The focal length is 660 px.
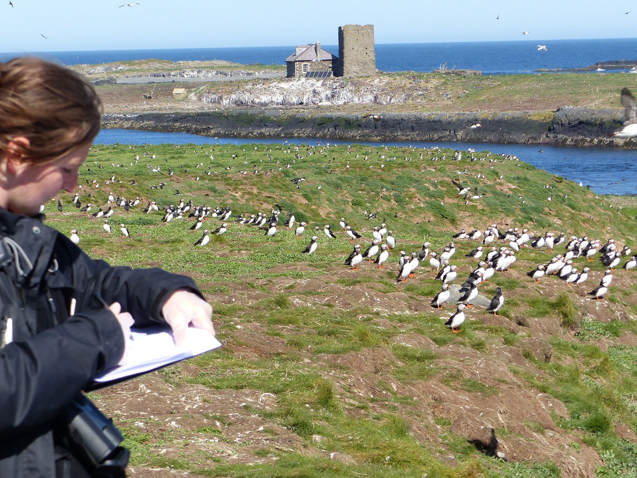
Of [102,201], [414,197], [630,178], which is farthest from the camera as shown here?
[630,178]

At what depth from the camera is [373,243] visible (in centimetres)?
2634

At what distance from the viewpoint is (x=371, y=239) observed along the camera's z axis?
28.6 metres

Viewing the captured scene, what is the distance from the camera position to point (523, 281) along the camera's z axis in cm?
2194

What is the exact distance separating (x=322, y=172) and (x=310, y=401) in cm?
3161

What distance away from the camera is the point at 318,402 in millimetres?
10787

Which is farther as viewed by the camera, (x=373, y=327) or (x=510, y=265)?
(x=510, y=265)

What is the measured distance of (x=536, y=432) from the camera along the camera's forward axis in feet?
41.4

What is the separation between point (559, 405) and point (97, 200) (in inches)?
997

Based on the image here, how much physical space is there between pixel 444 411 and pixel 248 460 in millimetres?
5028

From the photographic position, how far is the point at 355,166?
46.1 metres

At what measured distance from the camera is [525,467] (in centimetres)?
1129

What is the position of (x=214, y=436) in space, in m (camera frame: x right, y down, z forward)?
(-1.40, 2.67, 8.86)

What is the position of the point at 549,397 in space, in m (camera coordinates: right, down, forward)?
(4.94, 3.39, 14.20)

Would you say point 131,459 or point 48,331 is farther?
point 131,459

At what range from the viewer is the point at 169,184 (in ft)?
123

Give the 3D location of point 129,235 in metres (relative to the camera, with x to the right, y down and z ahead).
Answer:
(-7.01, -0.13, 24.35)

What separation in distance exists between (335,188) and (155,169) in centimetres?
1406

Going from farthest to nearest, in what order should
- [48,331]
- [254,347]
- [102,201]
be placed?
[102,201] → [254,347] → [48,331]

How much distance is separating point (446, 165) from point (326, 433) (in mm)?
39501

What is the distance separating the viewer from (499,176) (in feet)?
151

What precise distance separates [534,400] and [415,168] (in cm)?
3351
